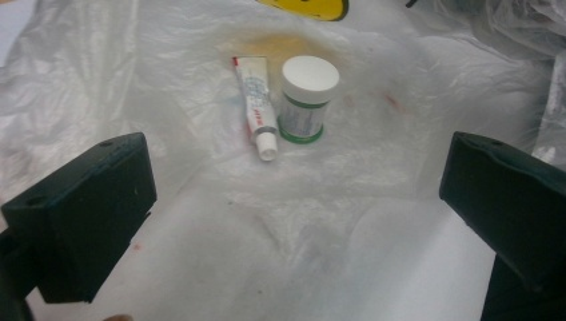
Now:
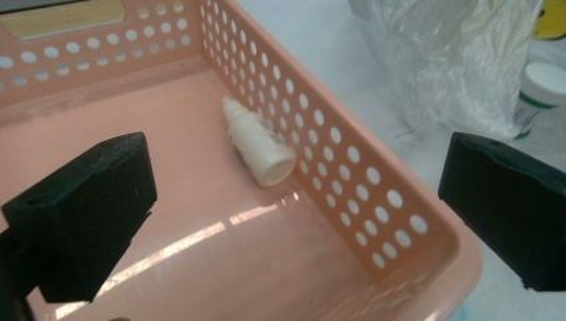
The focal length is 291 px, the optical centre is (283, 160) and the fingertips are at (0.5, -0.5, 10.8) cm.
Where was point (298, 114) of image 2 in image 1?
out of view
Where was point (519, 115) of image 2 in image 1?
[298, 119]
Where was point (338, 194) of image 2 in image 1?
out of view
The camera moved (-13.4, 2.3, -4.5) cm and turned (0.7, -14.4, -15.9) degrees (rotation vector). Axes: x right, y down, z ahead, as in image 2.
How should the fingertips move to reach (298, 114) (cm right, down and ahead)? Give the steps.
In image 1: out of view, so can't triangulate
Depth by eye ~ 18.1 cm
Right of the camera = (x - centre x) * depth / focal length = (298 - 283) * 18.1 / 291 = 0.9 cm
Down from the camera = (y - centre y) * depth / focal length = (114 - 160) * 18.1 / 291 = -2.9 cm
Offset = (right, down, depth) - fingertips = (0.9, -2.9, 18.1) - (0.5, -0.5, 10.8) = (0.4, -2.4, 7.3) cm
Between the fingers? no
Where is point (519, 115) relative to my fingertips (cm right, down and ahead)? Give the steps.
In image 1: (298, 119)
Lens distortion: small
Corrected for the turn = (298, 119) rotated by (-0.7, 14.4, 15.9) degrees = (384, 137)
Shift in x = 384 - 519 = -135 px
Pixels from centre = 384 - 283 = 101 px
Depth = (focal length * move right - pixels from centre * move ahead) / shift = (291 * (-13.4) - 101 * (-4.5)) / (-135) = (-3899.4 - (-454.5)) / (-135) = -3444.9 / (-135) = 25.5 cm
Right of the camera ~ 21.0 cm
Down from the camera ~ -4.0 cm
Offset = (right, down, depth) - fingertips = (21.0, -4.0, 25.5) - (0.5, -0.5, 10.8) = (20.5, -3.5, 14.7) cm
Between the fingers? no
